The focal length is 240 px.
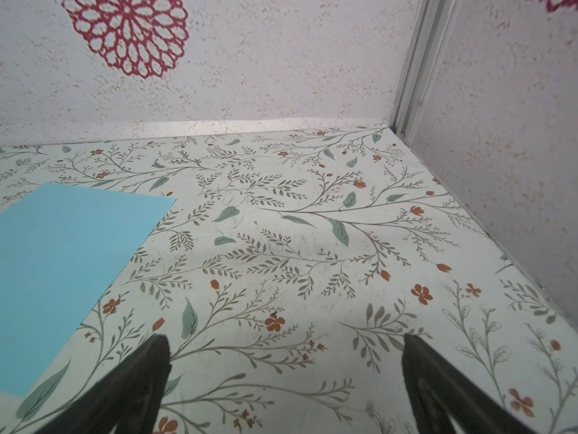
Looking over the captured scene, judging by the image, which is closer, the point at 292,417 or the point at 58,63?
the point at 292,417

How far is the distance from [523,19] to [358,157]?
0.220 meters

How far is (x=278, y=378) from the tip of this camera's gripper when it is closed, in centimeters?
9.1

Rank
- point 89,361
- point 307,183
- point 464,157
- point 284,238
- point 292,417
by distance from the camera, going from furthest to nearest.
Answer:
point 464,157, point 307,183, point 284,238, point 89,361, point 292,417

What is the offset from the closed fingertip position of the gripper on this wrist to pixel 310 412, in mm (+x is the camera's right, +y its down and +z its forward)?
(16, 67, 60)

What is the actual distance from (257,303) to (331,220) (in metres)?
0.120

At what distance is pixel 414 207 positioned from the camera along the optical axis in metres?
0.288

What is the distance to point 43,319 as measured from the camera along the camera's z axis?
0.197 m

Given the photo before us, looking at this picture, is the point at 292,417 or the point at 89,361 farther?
the point at 89,361

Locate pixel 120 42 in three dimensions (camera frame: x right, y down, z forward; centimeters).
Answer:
(-26.4, -25.4, 37.0)

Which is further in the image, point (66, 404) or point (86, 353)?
point (86, 353)

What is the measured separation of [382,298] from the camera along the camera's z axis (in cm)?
20.8

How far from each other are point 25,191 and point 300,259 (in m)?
0.372

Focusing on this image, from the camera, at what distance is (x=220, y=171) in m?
0.343

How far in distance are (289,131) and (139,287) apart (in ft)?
1.048

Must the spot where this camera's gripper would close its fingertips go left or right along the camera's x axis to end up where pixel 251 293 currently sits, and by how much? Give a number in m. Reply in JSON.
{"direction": "left", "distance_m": 0.030}

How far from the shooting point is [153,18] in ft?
1.167

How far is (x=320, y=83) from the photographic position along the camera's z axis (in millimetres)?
433

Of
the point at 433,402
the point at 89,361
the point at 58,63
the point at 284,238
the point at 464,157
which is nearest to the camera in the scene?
the point at 433,402

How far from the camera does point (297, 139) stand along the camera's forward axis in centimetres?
40.6

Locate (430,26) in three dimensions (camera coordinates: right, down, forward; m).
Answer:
(0.220, -0.275, 0.370)

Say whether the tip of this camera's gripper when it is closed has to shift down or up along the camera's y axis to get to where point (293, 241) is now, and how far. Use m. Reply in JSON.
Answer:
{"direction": "up", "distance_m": 0.024}

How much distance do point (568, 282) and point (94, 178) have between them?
0.563m

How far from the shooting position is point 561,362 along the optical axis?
0.572 ft

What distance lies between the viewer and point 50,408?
157 mm

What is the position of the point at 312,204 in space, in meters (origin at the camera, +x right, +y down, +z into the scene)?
(0.028, -0.014, 0.292)

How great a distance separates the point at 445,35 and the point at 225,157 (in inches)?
15.01
